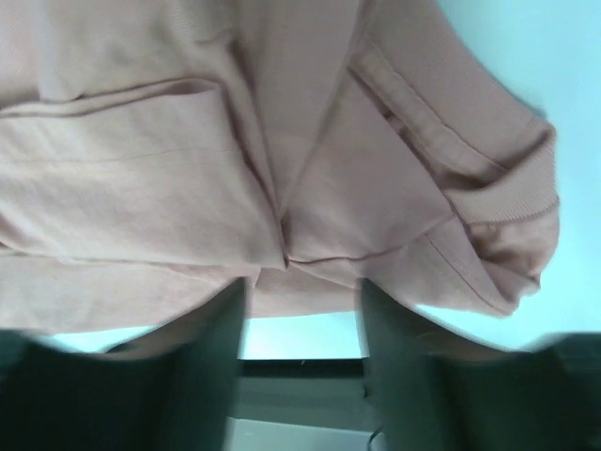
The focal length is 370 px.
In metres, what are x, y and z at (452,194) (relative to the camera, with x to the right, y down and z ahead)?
(0.053, -0.011, 0.126)

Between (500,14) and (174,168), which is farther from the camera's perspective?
(174,168)

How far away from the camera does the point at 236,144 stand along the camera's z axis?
122mm

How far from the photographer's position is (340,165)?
13.0cm

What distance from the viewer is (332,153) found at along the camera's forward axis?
127 millimetres

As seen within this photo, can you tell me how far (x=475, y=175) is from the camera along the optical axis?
122 mm

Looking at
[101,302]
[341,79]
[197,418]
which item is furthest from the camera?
[101,302]

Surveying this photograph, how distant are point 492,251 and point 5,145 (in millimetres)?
194

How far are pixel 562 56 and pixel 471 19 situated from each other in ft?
0.091

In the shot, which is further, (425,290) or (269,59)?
(425,290)

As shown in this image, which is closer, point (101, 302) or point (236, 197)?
point (236, 197)

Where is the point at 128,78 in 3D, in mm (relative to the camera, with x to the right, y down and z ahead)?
(-56, -47, 114)

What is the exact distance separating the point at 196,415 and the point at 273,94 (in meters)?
0.092

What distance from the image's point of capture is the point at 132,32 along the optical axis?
0.104m

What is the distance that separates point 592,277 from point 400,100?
0.126 m

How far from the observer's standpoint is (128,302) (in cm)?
20.9

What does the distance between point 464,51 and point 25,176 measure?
0.552 ft

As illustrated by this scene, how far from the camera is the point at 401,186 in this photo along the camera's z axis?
5.14 inches

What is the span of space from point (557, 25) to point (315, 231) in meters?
0.098

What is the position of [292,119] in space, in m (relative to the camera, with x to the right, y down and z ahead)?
(-0.003, -0.035, 0.119)

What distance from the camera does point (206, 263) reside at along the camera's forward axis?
0.539ft

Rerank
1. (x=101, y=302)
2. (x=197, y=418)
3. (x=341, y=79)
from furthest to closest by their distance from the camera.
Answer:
1. (x=101, y=302)
2. (x=341, y=79)
3. (x=197, y=418)

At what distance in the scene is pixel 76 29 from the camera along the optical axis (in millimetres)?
105
